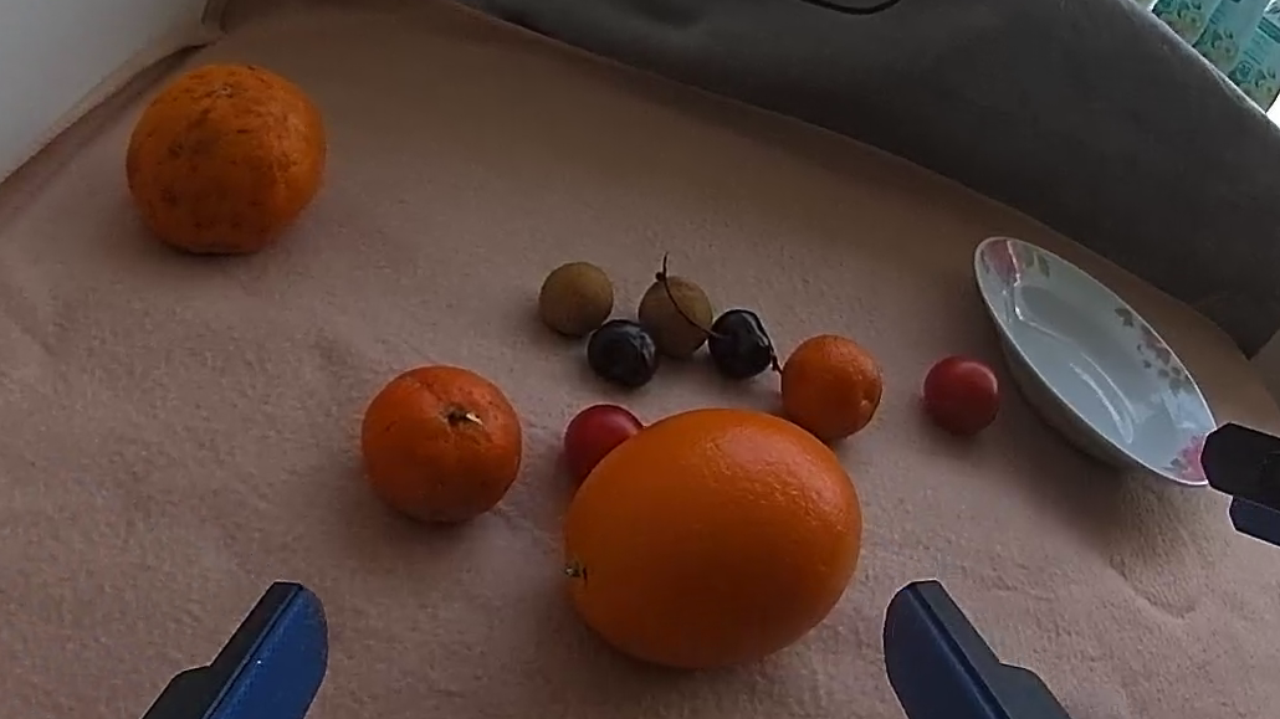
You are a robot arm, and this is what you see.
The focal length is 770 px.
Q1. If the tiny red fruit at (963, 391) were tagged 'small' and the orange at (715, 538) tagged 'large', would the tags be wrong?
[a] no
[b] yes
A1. a

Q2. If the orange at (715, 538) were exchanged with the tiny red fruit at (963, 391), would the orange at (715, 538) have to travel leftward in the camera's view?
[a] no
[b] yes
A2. a

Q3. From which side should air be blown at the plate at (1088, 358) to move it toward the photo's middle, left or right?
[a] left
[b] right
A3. b

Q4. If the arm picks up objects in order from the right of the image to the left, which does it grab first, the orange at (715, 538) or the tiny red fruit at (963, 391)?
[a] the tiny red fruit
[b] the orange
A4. a

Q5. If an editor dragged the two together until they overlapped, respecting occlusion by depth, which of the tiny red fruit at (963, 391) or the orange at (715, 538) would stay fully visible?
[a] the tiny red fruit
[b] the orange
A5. b

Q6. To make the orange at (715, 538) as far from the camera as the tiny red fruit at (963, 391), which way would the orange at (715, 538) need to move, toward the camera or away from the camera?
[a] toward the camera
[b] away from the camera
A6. b

